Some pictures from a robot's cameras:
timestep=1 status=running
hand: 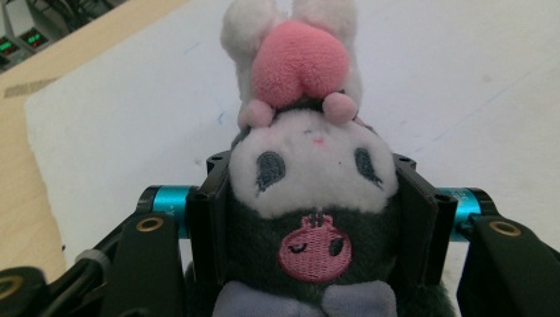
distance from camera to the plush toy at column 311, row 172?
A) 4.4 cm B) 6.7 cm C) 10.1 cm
B) 6.7 cm
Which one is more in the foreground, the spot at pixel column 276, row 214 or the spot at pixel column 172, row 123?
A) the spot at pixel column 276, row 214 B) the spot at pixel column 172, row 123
A) the spot at pixel column 276, row 214
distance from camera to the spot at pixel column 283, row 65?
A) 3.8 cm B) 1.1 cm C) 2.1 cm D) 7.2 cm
D) 7.2 cm
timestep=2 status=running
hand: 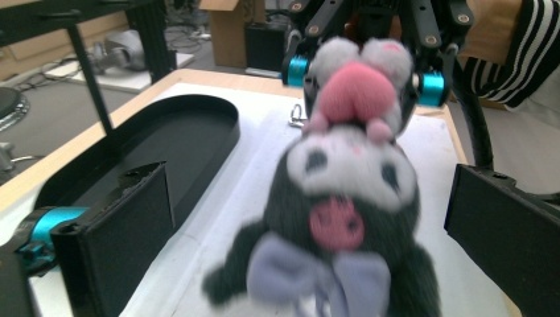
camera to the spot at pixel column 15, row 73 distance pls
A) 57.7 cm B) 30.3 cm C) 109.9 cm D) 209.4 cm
D) 209.4 cm
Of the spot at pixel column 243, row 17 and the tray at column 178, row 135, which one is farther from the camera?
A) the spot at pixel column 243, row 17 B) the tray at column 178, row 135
A) the spot at pixel column 243, row 17
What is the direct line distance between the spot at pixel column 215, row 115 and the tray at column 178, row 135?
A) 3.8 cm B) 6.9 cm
B) 6.9 cm
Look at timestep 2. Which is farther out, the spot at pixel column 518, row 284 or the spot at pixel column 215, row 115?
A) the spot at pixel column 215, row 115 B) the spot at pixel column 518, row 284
A) the spot at pixel column 215, row 115
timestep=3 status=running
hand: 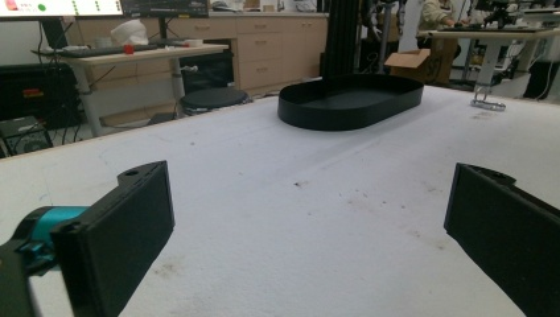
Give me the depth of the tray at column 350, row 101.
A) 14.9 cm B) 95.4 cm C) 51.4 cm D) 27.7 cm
C) 51.4 cm
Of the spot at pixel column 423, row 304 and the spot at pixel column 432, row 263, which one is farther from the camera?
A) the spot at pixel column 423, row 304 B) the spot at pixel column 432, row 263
B) the spot at pixel column 432, row 263
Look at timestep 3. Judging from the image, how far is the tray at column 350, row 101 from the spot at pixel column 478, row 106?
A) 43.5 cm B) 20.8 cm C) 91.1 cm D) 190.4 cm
B) 20.8 cm
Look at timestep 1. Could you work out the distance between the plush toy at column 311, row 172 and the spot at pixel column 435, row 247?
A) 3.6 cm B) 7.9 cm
A) 3.6 cm
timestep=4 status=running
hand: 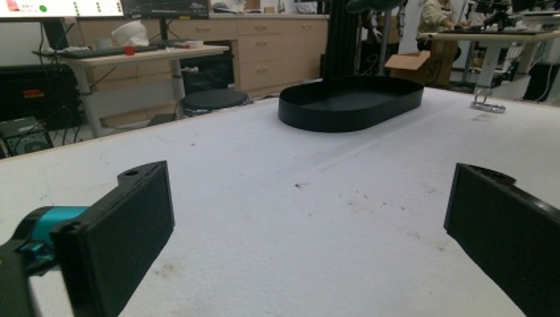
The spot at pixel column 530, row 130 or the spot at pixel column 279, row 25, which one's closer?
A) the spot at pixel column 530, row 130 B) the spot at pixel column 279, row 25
A) the spot at pixel column 530, row 130
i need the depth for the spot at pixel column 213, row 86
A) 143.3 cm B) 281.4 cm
B) 281.4 cm
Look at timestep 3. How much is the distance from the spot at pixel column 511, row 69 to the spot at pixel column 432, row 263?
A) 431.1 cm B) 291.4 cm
B) 291.4 cm
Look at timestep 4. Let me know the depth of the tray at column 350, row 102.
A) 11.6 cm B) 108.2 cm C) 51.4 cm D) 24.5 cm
C) 51.4 cm
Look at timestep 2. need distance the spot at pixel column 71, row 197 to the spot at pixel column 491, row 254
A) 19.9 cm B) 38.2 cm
B) 38.2 cm
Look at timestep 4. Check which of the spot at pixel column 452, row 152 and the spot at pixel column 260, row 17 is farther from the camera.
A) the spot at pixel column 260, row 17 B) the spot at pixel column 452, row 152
A) the spot at pixel column 260, row 17
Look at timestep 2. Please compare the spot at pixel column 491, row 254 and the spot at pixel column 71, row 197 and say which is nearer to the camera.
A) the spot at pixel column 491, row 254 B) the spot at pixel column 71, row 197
A) the spot at pixel column 491, row 254
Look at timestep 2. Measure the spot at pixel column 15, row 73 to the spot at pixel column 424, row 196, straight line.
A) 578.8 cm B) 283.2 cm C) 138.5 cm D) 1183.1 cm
B) 283.2 cm
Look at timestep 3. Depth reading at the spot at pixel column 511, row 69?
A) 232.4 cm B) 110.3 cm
A) 232.4 cm
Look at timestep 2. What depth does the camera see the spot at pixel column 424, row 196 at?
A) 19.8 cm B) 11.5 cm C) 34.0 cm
C) 34.0 cm
